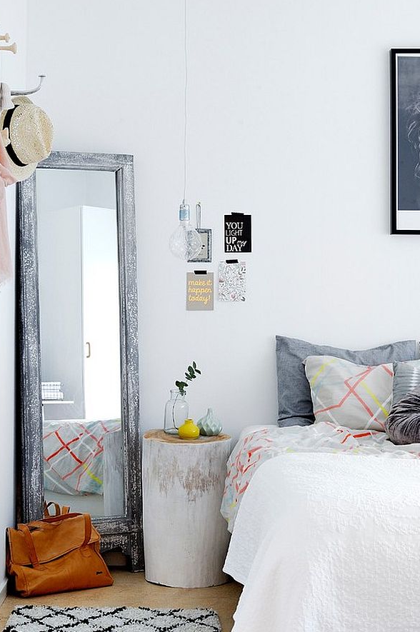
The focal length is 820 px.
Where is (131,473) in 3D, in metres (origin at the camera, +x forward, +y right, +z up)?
(3.58, -0.35, -0.70)

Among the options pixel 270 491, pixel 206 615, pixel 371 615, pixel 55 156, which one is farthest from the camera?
pixel 55 156

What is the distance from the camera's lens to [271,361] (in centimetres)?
377

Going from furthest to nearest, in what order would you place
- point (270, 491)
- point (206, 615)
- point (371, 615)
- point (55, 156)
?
1. point (55, 156)
2. point (206, 615)
3. point (270, 491)
4. point (371, 615)

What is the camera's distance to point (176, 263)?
12.3 feet

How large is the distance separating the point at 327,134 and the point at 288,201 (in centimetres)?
36

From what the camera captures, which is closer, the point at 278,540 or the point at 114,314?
the point at 278,540

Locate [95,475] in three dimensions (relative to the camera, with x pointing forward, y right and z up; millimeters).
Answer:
(3571, -506, -703)

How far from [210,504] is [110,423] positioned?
0.61m

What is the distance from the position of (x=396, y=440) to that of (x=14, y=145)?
1717 millimetres

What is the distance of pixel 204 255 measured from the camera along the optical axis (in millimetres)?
3762

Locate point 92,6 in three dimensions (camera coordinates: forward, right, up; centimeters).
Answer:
(377, -53, 140)

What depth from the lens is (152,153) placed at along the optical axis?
3.77 meters

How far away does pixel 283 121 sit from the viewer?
3818 millimetres

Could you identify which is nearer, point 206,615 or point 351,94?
point 206,615

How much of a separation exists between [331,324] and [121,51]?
1579mm

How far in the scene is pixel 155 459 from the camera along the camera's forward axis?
3.31 metres

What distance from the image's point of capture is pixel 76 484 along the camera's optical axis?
3.55 meters

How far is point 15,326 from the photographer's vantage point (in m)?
3.51

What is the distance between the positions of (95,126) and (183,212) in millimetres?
631

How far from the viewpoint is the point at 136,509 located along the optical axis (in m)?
3.57

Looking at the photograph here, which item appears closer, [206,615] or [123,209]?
[206,615]

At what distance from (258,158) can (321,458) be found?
1.73m
